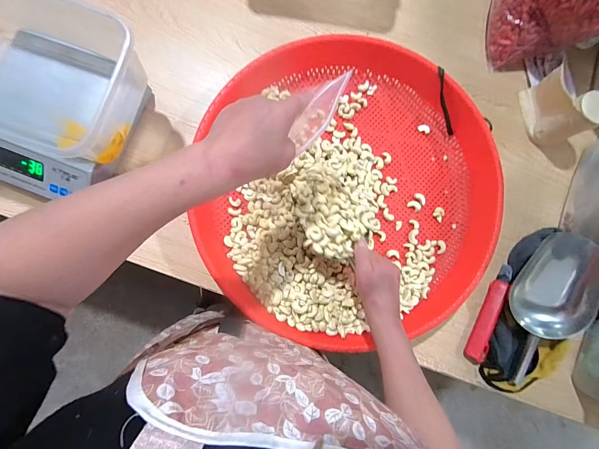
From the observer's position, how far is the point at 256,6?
0.557 metres

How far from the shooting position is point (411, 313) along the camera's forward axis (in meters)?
0.495

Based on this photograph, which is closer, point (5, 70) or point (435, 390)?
point (5, 70)

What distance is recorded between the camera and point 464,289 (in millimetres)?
478

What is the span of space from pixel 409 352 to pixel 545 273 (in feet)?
0.960

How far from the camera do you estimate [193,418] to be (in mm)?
169

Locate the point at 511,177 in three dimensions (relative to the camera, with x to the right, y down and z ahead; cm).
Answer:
(40.6, -9.1, 57.4)

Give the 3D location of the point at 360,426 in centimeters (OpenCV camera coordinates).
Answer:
(4.1, 13.7, 20.4)

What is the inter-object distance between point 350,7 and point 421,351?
652 millimetres

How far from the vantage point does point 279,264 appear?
18.97 inches

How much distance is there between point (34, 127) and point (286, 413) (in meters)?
0.516

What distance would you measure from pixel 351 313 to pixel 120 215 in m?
0.375

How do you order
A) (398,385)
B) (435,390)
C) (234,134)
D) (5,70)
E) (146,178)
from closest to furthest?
(146,178)
(234,134)
(398,385)
(5,70)
(435,390)

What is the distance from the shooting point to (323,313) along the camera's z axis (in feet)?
1.556

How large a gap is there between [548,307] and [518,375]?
12.9 centimetres

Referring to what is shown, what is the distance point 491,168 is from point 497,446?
131.1 cm

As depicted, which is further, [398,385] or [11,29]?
[11,29]

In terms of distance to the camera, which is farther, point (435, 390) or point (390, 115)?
point (435, 390)

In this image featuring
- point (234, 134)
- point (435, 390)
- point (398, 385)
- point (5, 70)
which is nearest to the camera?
point (234, 134)

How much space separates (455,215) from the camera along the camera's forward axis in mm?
548

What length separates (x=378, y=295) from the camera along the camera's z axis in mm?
401

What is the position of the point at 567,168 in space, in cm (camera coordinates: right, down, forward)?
(51.3, -10.7, 57.3)

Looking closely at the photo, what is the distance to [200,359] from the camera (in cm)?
22.1
